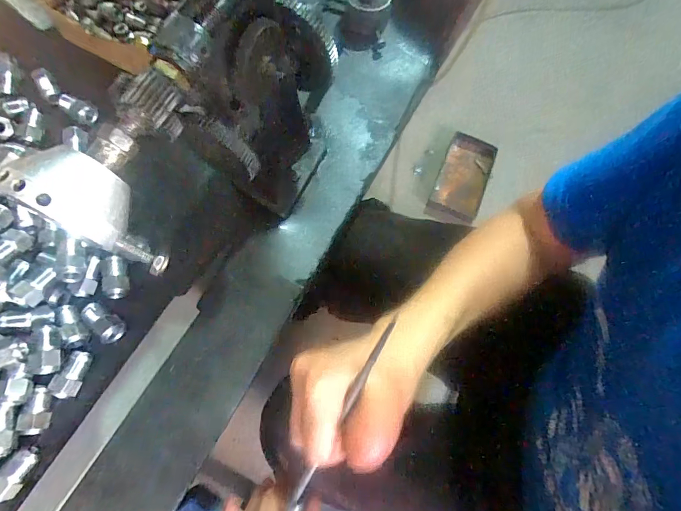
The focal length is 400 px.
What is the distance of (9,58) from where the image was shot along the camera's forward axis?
379mm

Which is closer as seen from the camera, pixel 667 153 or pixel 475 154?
pixel 667 153

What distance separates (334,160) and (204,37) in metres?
0.186

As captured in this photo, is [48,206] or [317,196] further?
[317,196]

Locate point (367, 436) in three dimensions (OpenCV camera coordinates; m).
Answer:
(0.016, 0.105, 0.231)

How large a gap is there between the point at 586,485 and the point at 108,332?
0.360 meters

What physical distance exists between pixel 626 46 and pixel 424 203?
0.899 m

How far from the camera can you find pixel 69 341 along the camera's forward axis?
0.975 ft

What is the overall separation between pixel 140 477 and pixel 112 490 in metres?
0.020

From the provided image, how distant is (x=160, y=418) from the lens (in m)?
0.302

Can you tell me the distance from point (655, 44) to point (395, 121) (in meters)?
1.447

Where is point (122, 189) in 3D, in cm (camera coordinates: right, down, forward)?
(-10.0, -3.0, 18.3)

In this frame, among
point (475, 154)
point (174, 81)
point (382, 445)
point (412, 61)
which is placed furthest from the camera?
point (475, 154)

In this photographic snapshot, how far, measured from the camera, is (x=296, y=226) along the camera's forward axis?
0.353m

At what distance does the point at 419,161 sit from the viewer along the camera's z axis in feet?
3.603

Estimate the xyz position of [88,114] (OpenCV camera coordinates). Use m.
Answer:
(-0.234, -0.131, 0.369)

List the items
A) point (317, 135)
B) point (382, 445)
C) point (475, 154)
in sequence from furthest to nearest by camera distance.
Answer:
point (475, 154), point (317, 135), point (382, 445)

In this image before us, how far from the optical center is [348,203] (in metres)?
0.366

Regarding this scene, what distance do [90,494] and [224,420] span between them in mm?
104

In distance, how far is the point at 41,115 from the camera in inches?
14.43

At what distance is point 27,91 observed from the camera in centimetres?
37.4

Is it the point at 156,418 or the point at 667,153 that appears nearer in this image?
the point at 667,153

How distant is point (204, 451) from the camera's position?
30.1 cm
